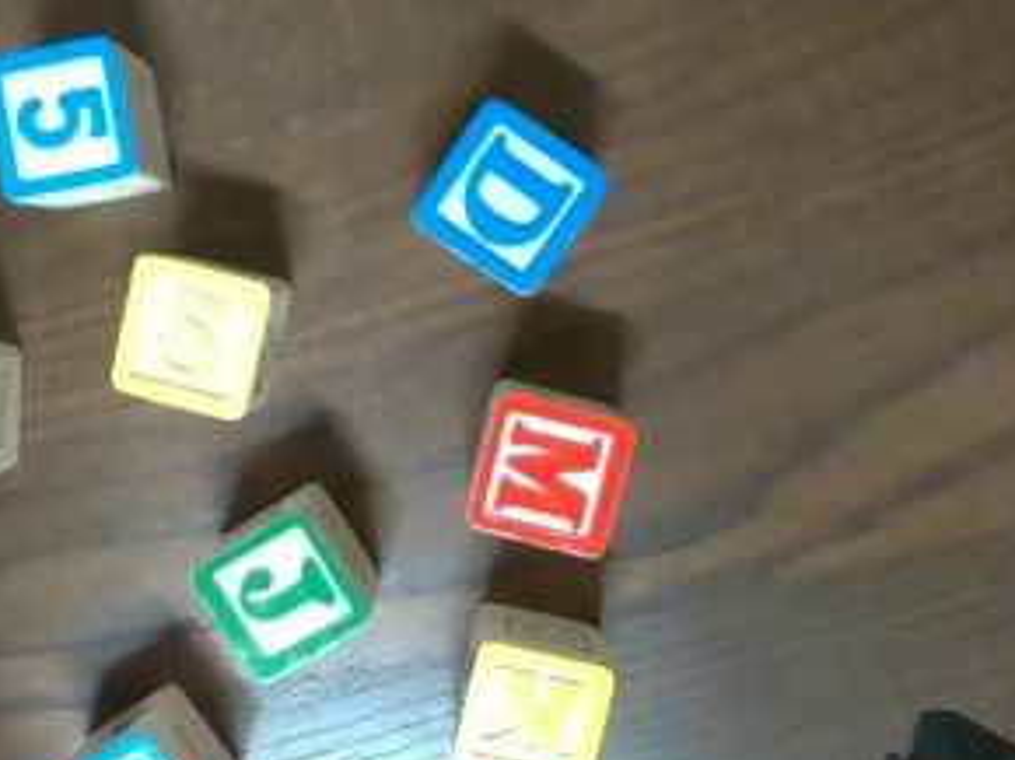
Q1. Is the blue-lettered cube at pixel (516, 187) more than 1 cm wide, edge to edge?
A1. yes

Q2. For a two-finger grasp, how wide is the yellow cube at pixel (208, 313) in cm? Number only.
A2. 3

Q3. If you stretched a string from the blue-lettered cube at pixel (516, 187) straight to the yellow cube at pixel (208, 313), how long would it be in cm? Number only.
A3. 7

